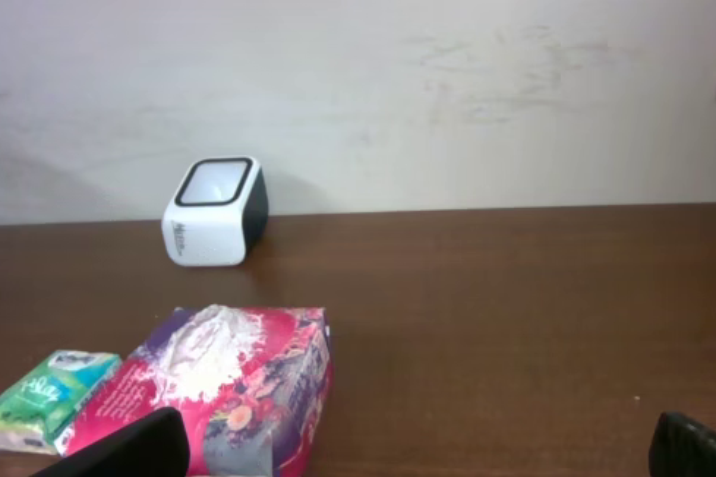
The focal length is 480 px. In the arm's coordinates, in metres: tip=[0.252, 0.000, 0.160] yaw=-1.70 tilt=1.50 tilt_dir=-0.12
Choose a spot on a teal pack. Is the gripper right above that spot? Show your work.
Teal pack: at (31, 411)
Spot straight below the gripper: below the picture
Gap right in the picture ~ -0.258 m
Gap up in the picture ~ 0.150 m
Picture right, in the arm's axes = (cos(yaw), sin(yaw)) = (cos(-1.70), sin(-1.70)) = (-0.129, -0.992)
Picture up, in the arm's axes = (-sin(yaw), cos(yaw)) = (0.992, -0.129)
Move = gap right * picture right + gap up * picture up = -0.258 * (-0.129, -0.992) + 0.150 * (0.992, -0.129) = (0.182, 0.237) m
Target = tip + move = (0.252, 0.000) + (0.182, 0.237) = (0.434, 0.237) m
Distance to move = sqrt(0.182**2 + 0.237**2) = 0.299 m
Lined up (within 0.02 m)? 0.299 >= 0.02, so no
